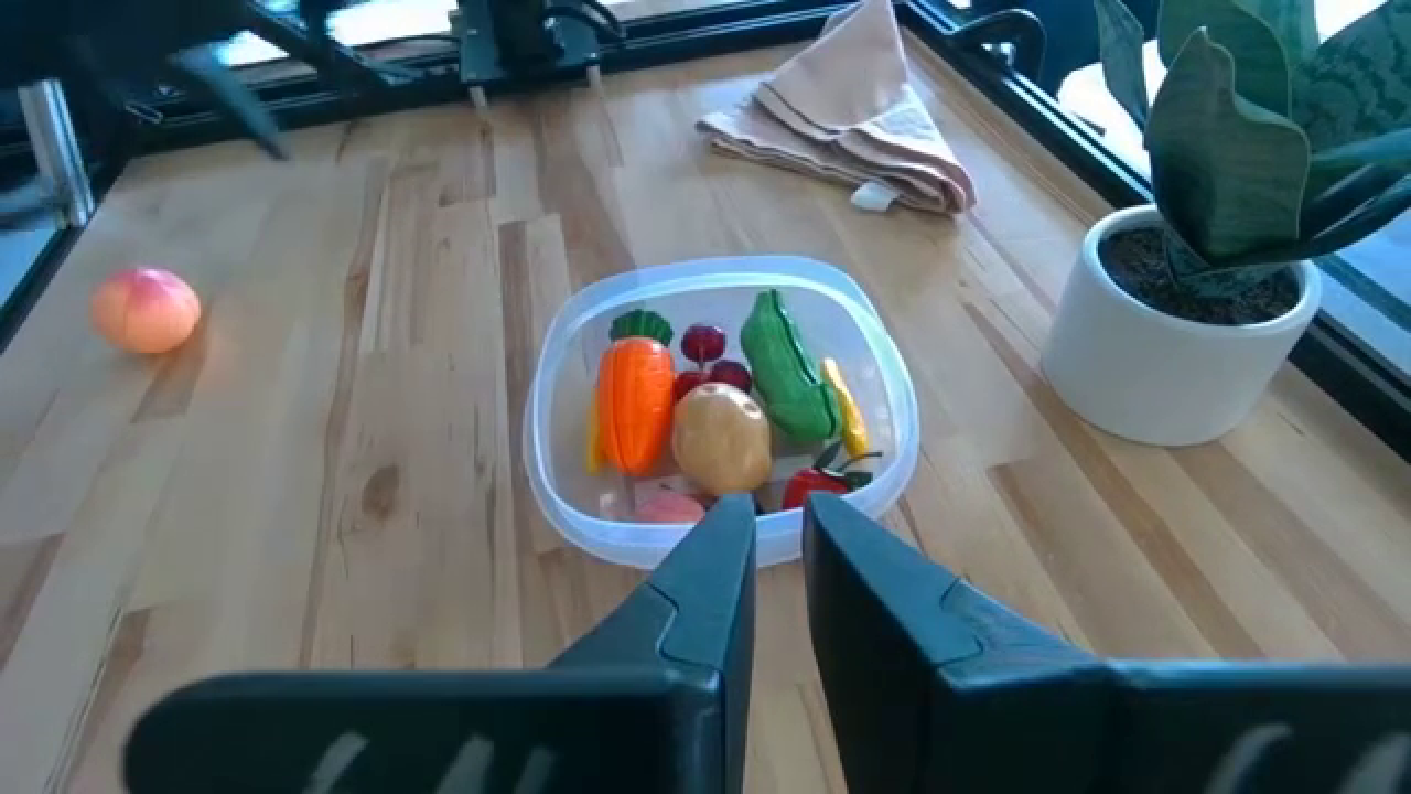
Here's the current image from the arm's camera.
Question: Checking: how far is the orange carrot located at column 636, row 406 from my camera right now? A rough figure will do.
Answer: 0.35 m

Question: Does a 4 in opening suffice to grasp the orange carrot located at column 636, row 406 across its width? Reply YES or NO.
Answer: YES

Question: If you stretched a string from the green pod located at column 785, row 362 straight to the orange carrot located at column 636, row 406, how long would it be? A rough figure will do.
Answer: 0.08 m

